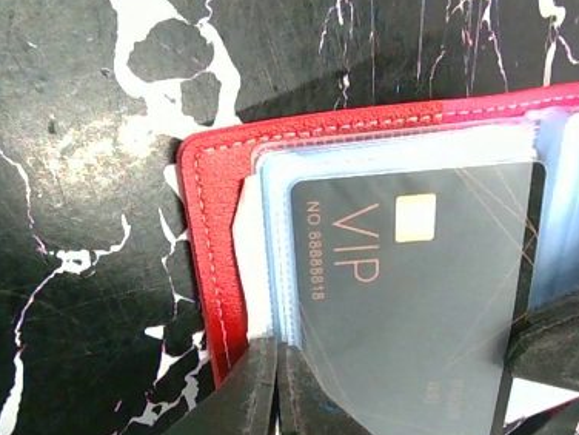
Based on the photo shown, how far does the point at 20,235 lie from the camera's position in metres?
0.107

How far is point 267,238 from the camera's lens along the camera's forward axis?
132 millimetres

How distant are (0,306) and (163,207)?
36 mm

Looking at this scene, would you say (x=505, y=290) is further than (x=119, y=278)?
Yes

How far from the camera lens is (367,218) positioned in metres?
0.134

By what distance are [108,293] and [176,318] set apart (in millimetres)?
18

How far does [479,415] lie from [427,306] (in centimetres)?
4.2

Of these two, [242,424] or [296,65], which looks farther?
[296,65]

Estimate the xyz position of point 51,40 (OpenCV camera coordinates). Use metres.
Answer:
(-0.040, -0.029, 0.103)

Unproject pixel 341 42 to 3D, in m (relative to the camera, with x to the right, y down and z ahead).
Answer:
(0.012, -0.039, 0.141)

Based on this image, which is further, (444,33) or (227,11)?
(444,33)

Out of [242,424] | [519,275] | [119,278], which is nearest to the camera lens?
[242,424]

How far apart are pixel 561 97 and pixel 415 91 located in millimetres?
36

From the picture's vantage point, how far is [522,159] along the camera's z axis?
5.41 inches

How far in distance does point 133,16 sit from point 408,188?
0.214ft

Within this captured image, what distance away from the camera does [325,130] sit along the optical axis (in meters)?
0.131

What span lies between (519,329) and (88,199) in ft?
0.352

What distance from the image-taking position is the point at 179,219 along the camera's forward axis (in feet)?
0.416

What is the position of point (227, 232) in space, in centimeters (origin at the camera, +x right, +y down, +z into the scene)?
(-1.3, 0.3, 13.0)

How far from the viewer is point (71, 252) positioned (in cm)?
11.4

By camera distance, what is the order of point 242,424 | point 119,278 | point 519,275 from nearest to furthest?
point 242,424, point 119,278, point 519,275

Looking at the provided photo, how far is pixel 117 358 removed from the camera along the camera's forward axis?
0.126 m

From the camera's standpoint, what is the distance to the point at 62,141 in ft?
0.355
